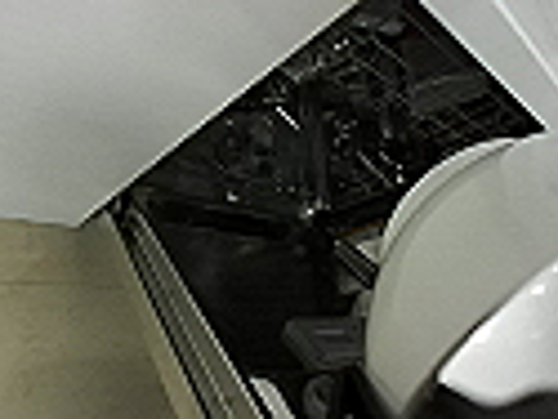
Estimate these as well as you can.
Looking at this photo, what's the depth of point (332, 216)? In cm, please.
Roughly 111.8 centimetres.
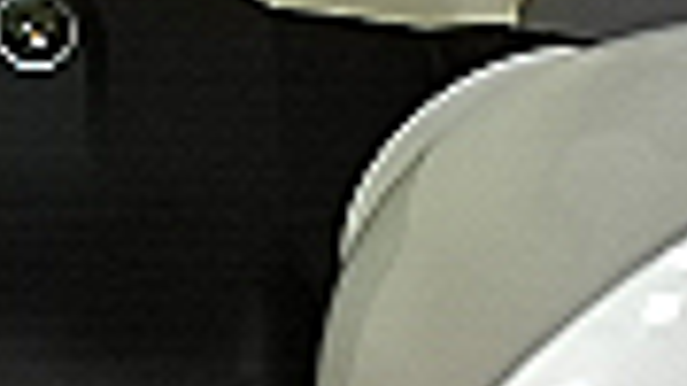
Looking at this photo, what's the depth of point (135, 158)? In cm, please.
Roughly 43.8 centimetres.
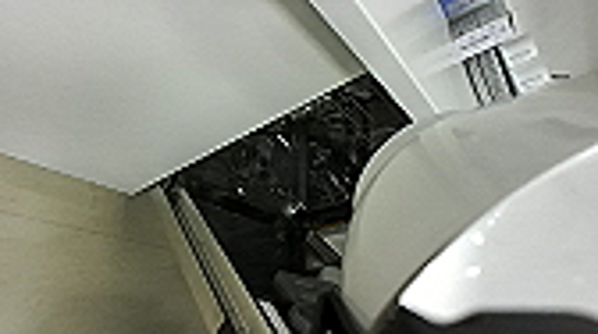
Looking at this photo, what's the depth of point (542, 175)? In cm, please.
Roughly 10.7 centimetres.
